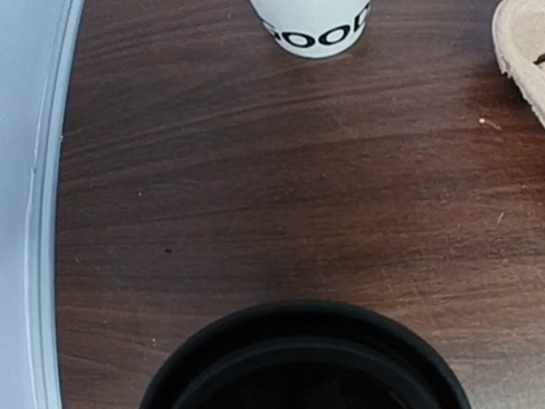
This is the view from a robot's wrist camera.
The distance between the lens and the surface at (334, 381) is 8.9 centimeters.
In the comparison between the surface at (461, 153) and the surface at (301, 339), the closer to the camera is the surface at (301, 339).
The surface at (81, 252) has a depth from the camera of 26.5 centimeters.
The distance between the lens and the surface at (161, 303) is 24.6 centimeters.
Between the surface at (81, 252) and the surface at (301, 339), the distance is 21.5 centimeters.
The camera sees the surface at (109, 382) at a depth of 24.3 centimeters.
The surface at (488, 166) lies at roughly 22.2 centimeters from the camera.
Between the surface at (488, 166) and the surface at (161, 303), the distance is 20.3 centimeters.
